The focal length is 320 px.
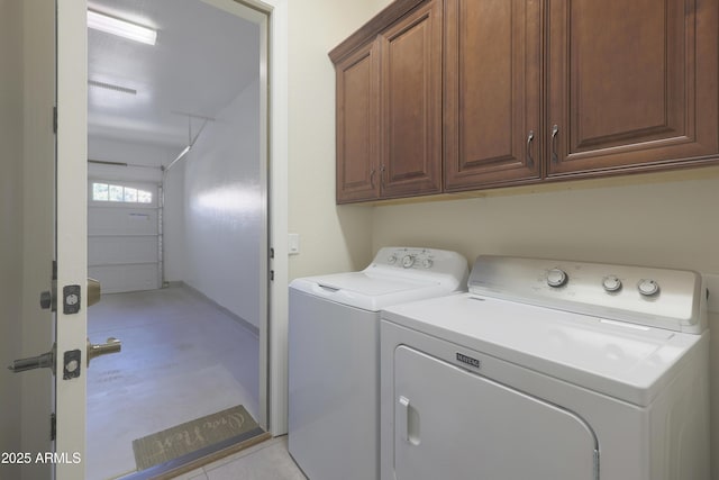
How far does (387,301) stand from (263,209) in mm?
1009

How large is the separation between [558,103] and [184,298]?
611cm

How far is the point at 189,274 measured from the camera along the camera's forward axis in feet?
20.6

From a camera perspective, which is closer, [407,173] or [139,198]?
[407,173]

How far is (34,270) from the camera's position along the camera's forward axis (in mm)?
1013

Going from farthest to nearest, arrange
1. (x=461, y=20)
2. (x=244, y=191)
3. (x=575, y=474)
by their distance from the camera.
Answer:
(x=244, y=191), (x=461, y=20), (x=575, y=474)

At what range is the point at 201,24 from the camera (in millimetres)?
2633

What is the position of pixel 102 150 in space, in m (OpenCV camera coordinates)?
(-4.76, -1.67, 5.97)

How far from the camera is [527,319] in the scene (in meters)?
1.03

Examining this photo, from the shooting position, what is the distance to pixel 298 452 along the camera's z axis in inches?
62.4

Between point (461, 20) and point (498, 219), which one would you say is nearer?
point (461, 20)

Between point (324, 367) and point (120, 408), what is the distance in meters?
1.67

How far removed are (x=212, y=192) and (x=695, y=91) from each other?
5.16 meters

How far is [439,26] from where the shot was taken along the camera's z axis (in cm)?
141

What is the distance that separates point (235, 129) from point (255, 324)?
243 centimetres

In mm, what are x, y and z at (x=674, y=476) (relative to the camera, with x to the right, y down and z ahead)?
(695, 521, 710)

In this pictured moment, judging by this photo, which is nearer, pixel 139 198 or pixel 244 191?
pixel 244 191

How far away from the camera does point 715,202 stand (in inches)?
39.7

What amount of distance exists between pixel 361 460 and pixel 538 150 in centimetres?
128

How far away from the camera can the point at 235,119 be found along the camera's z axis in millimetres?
4113

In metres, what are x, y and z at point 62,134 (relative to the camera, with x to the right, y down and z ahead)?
(-0.71, -0.25, 0.77)

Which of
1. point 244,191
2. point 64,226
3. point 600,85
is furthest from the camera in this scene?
point 244,191

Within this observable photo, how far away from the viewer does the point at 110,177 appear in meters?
6.08
